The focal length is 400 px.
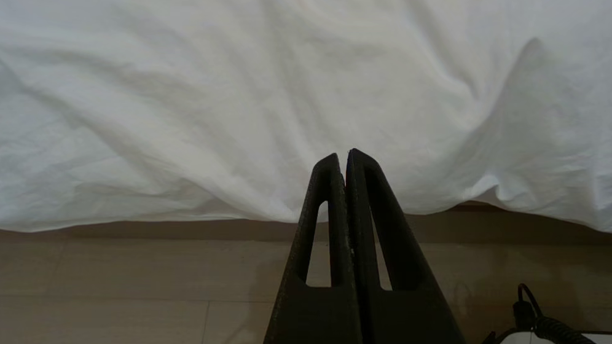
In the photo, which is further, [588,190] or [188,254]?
[188,254]

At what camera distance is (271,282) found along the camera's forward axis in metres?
0.790

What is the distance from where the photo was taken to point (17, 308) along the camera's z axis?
0.783 m

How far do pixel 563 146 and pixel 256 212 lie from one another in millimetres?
284

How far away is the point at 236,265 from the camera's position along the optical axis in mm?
812

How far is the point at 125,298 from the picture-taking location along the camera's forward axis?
0.785m

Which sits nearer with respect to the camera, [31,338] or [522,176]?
[522,176]

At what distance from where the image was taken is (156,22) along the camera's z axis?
13.52 inches

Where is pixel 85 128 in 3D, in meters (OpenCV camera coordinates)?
(-0.198, -0.039, 0.362)

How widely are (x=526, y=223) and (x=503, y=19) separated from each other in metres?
0.650

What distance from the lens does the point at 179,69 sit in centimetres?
34.8

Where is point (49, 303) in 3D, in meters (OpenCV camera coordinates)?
(-0.508, 0.260, 0.786)

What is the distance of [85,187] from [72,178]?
0.55 inches

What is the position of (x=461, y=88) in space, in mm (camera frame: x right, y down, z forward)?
(127, -68, 328)

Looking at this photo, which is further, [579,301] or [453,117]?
[579,301]

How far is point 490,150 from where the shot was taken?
13.96 inches

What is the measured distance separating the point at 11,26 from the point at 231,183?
232mm

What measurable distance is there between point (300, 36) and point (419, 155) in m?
0.143

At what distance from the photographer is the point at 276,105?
1.159ft

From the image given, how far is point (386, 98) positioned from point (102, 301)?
0.721 meters

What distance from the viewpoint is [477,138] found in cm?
34.3

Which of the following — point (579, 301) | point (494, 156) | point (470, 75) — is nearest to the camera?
point (470, 75)

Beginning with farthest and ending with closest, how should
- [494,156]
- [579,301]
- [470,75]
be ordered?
[579,301] > [494,156] > [470,75]
